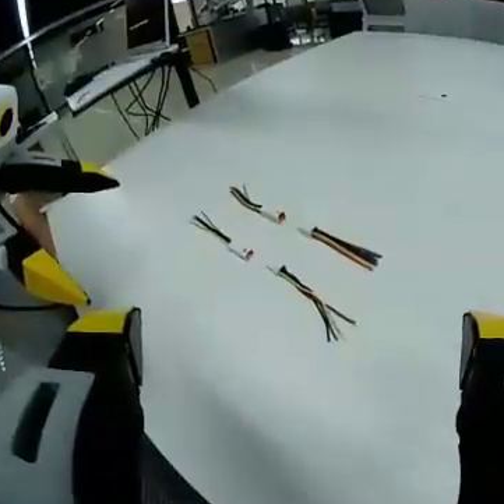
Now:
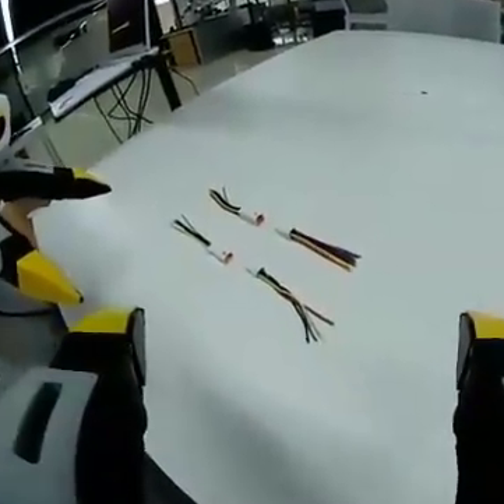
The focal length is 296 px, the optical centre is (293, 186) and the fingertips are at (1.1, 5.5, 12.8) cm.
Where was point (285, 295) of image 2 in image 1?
[306, 293]
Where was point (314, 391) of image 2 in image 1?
[332, 390]
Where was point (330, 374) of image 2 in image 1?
[348, 374]
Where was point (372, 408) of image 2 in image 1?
[388, 408]
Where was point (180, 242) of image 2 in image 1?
[200, 238]
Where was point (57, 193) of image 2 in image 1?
[66, 187]
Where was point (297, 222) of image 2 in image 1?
[319, 221]
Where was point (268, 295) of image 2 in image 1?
[289, 293]
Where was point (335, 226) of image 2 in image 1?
[357, 226]
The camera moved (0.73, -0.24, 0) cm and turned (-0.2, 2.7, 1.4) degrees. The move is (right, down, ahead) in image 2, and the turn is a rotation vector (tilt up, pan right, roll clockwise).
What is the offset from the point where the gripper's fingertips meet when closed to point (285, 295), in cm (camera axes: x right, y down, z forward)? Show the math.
Same point in image 1: (306, 293)
Lens distortion: small
Without the rotation = (306, 293) rotated by (0.2, -2.7, -1.4) degrees = (295, 292)
Parallax in x = 295 - 285 = 10 px
Pixels from centre = 295 - 293 = 2 px
Depth = (focal length · move right - pixels from centre · move ahead) / parallax = (296 · 0.73 - 2 · 0) / 10 = (216.08 - 0) / 10 = 216.08 / 10 = 21.6 cm
Right of the camera ≈ -0.6 cm
Down from the camera ≈ 8.3 cm
From the fingertips = (right, down, depth) - fingertips = (-0.6, 8.3, 21.6) - (1.1, 5.5, 12.8) = (-1.7, 2.8, 8.8) cm
Would the fingertips close on that exact spot? no
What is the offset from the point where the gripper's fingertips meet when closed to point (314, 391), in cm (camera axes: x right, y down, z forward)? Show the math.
Same point in image 1: (332, 390)
Lens distortion: too large to triangulate
Depth ≈ 15.6 cm
Right of the camera ≈ 1.3 cm
Down from the camera ≈ 13.2 cm
From the fingertips = (right, down, depth) - fingertips = (1.3, 13.2, 15.6) - (1.1, 5.5, 12.8) = (0.2, 7.7, 2.8) cm
Would the fingertips close on that exact spot? no
